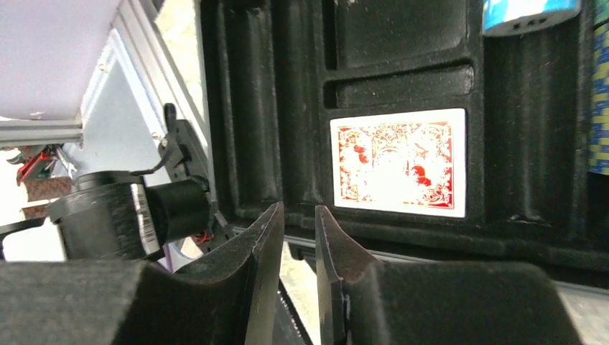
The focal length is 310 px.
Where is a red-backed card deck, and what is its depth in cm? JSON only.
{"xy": [399, 162], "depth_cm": 20.2}
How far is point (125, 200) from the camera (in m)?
0.254
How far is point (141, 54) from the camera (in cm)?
40.6
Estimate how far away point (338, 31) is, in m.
0.237
